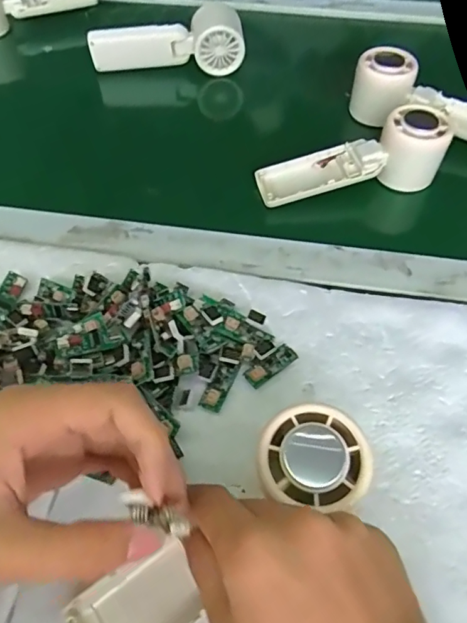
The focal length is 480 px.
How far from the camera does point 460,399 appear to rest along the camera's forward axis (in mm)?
310

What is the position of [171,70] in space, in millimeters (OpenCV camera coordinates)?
(-70, -272, 547)

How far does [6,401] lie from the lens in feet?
0.640

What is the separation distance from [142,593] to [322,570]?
0.374 ft

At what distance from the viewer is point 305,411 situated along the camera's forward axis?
0.245 meters

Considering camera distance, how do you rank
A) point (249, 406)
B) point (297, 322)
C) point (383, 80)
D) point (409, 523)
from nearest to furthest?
point (409, 523), point (249, 406), point (297, 322), point (383, 80)

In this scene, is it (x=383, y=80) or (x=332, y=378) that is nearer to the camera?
(x=332, y=378)

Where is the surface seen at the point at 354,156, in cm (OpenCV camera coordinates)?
(10.5, -13.4, 42.0)

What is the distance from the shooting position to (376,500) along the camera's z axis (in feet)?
0.904

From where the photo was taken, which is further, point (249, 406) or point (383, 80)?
point (383, 80)

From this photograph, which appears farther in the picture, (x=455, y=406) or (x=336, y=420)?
(x=455, y=406)

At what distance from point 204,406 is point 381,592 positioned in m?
0.152

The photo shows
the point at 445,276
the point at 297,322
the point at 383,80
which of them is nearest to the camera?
the point at 297,322

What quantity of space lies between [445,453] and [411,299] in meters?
0.115

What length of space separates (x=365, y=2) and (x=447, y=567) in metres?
0.657

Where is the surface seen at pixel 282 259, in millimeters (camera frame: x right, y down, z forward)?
(40, -42, 391)

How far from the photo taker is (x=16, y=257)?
0.366 meters

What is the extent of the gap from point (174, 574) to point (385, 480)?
12.8 centimetres

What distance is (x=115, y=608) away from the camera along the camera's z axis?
23.7 centimetres

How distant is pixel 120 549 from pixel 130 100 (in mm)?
519

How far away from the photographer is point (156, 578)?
0.793ft

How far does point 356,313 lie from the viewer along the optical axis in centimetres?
34.9

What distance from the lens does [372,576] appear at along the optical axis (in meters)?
0.179
